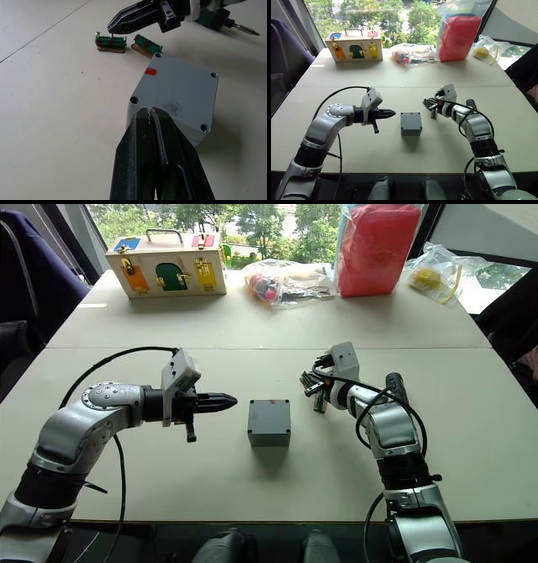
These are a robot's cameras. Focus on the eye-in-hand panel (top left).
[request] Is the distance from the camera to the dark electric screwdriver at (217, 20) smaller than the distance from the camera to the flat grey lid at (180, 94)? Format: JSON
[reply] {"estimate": false}
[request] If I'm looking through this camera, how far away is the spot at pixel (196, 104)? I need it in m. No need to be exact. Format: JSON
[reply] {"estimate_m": 0.15}
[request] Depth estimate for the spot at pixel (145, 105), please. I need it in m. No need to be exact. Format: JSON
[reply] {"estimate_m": 0.14}
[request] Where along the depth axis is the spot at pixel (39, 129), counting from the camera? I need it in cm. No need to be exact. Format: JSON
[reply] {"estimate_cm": 18}
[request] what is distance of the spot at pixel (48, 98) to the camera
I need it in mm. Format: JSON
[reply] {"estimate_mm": 203}
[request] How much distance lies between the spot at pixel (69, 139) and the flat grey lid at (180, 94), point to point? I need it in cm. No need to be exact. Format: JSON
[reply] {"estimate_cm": 13}
